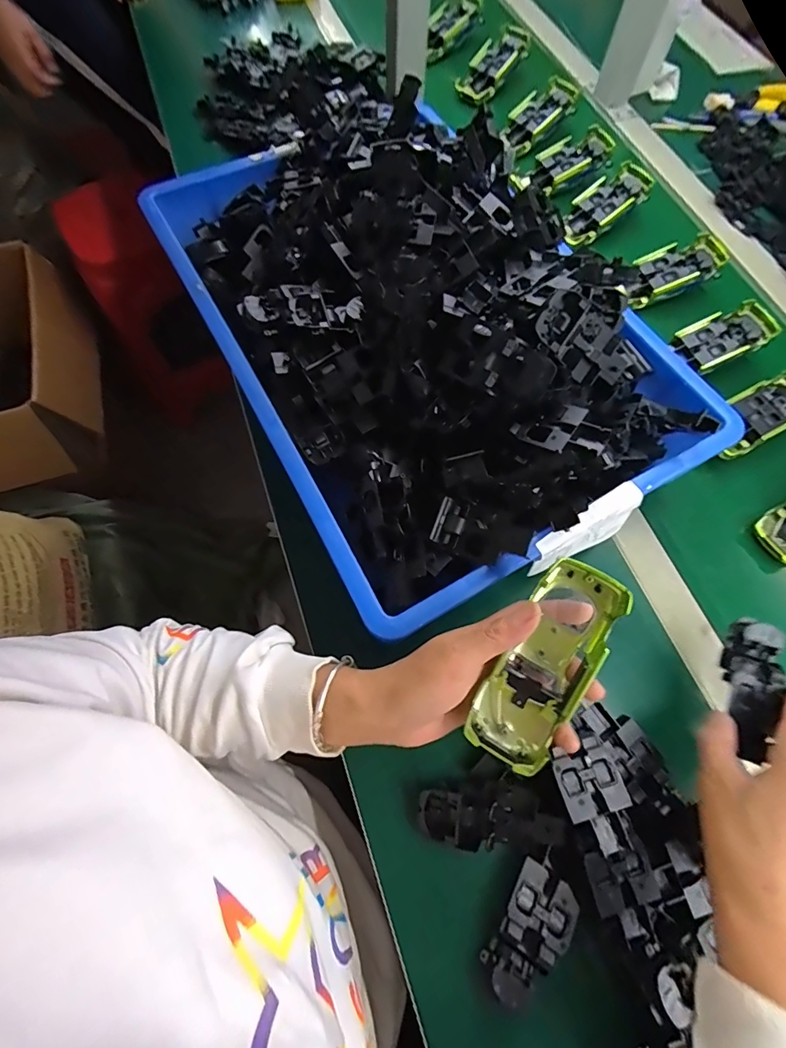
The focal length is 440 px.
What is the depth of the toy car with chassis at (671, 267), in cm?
53.3
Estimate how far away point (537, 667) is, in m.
0.27
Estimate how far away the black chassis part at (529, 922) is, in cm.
29.8
